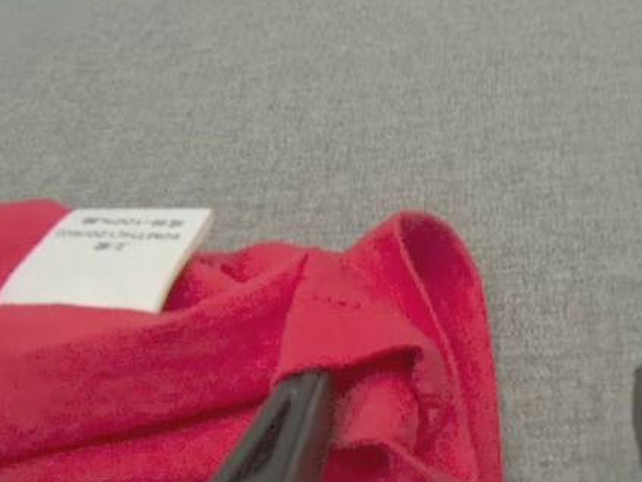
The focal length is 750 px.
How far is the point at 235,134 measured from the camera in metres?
0.208

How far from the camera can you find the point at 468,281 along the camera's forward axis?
134 mm

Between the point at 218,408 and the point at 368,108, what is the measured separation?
0.101 m

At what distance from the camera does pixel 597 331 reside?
0.130m

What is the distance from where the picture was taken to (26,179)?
0.730 ft

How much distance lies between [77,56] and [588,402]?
0.213 m

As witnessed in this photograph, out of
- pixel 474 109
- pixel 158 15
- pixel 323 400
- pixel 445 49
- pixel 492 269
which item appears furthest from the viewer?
pixel 158 15

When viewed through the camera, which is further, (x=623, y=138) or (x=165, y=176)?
(x=165, y=176)

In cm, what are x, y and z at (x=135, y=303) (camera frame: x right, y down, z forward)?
(-2.9, 1.0, 12.9)

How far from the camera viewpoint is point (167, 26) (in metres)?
0.271

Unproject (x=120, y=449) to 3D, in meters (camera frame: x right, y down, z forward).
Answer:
(-0.032, 0.034, 0.126)

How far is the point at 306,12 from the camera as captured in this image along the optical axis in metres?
0.250

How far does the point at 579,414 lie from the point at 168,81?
16.6cm

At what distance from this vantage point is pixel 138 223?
0.479ft

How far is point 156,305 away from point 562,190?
8.5 centimetres

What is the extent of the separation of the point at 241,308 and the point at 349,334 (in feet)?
0.061

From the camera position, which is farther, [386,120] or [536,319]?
[386,120]

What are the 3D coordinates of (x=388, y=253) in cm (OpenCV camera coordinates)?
(1.1, 0.2, 12.6)

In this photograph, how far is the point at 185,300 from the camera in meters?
0.132

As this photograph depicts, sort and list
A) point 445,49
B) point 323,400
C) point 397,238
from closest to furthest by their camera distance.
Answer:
point 323,400
point 397,238
point 445,49

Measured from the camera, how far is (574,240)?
14.6 centimetres

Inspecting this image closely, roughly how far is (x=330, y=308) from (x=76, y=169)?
0.125 m

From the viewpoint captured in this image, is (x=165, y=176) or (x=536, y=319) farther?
(x=165, y=176)
